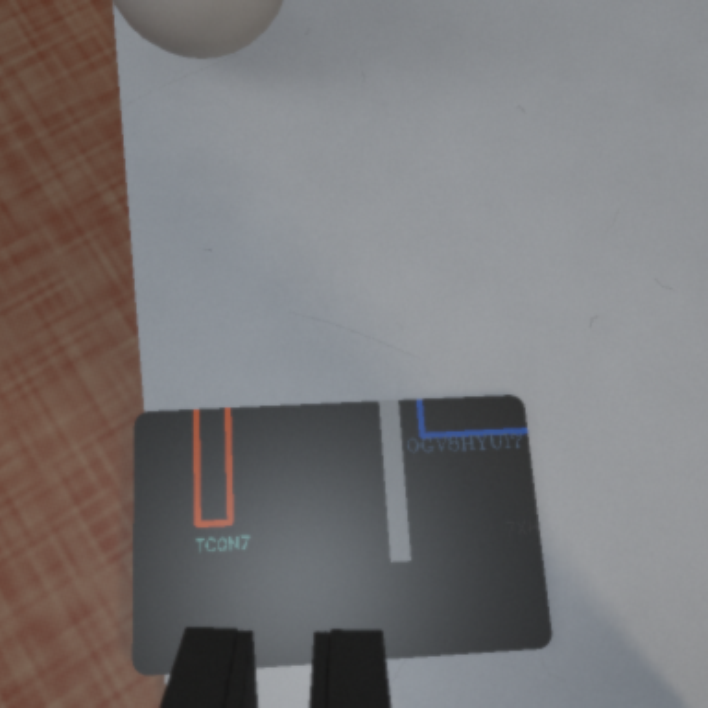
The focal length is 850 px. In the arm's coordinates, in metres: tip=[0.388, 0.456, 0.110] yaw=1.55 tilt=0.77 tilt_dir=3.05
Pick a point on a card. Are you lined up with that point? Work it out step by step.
Card: pixel (338, 528)
Spot straight below the gripper: (287, 656)
Offset right in the picture ≈ 0.009 m
Offset up in the picture ≈ 0.026 m
Picture right, in the arm's axes = (cos(yaw), sin(yaw)) = (cos(1.55), sin(1.55)) = (0.021, 1.000)
Picture up, in the arm's axes = (-sin(yaw), cos(yaw)) = (-1.000, 0.021)
Move = offset right × picture right + offset up × picture up = 0.009 × (0.021, 1.000) + 0.026 × (-1.000, 0.021) = (-0.026, 0.010) m
Goal = tip + move = (0.388, 0.456) + (-0.026, 0.010) = (0.362, 0.466) m
Distance to move = √((-0.026)² + 0.010²) = 0.028 m
Lined up (within 0.02 m)? 0.028 ≥ 0.02, so no
